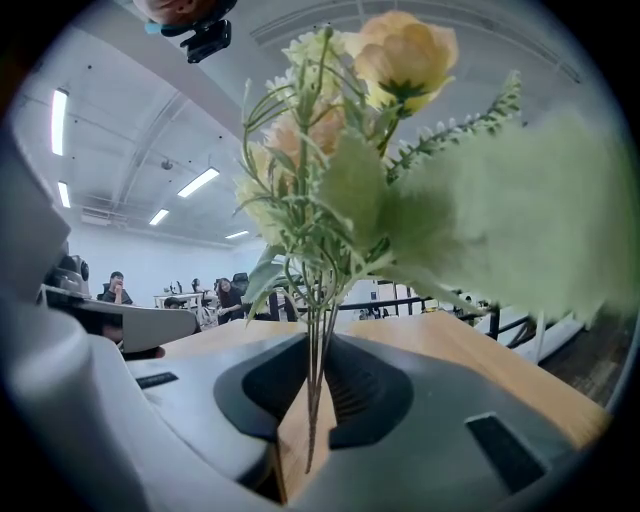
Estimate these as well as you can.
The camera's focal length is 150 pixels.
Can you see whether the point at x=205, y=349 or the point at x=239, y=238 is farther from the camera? point at x=239, y=238
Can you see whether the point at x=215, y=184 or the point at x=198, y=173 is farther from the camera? point at x=215, y=184
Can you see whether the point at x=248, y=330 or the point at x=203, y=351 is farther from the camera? point at x=248, y=330
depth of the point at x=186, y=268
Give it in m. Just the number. 4.61
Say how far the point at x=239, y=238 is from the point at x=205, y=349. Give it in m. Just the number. 6.44
